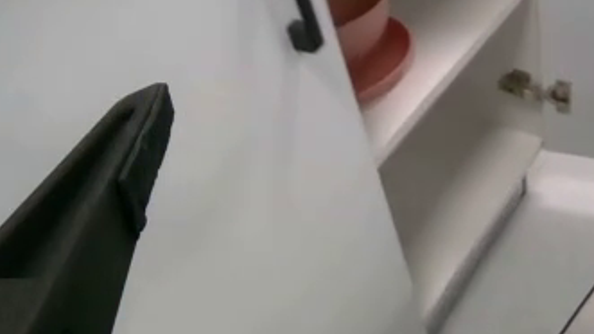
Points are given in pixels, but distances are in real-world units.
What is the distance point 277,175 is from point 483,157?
0.537 meters

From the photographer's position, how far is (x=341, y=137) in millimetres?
456

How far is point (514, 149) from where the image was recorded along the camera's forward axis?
2.816 feet

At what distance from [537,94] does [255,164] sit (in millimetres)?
552

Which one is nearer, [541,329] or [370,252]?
[370,252]

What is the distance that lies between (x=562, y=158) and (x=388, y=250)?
55.5 cm

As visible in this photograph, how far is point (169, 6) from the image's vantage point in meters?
0.314

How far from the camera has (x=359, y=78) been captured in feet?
1.977

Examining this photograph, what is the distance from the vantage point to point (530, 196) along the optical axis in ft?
3.060

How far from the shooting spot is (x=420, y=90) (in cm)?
58.6

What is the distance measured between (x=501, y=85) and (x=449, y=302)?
0.321 m

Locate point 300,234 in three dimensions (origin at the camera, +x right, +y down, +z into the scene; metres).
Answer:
(0.004, 0.050, 0.447)

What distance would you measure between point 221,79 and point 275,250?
13.8 cm

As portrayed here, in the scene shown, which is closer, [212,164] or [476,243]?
[212,164]

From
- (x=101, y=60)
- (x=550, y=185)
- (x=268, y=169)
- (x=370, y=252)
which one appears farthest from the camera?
(x=550, y=185)

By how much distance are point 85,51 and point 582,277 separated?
2.473 feet

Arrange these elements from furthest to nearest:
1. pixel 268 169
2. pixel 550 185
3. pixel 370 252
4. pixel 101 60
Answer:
pixel 550 185 → pixel 370 252 → pixel 268 169 → pixel 101 60

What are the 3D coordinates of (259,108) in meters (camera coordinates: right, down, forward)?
(-0.023, -0.038, 0.380)

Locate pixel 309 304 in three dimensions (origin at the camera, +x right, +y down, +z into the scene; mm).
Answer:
(12, 109, 479)

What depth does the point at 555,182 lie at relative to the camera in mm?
939

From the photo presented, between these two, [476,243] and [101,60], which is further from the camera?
[476,243]

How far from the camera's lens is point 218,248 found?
0.388 m

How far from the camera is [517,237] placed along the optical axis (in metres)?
0.886
